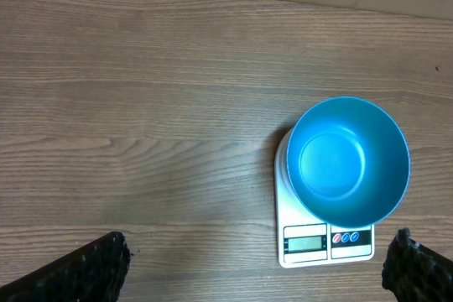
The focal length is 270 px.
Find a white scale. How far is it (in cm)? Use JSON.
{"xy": [315, 243], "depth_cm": 40.5}
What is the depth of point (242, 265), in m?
0.40
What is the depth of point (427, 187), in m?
0.47
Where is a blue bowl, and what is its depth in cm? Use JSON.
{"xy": [347, 149], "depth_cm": 41.3}
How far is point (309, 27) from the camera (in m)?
0.47
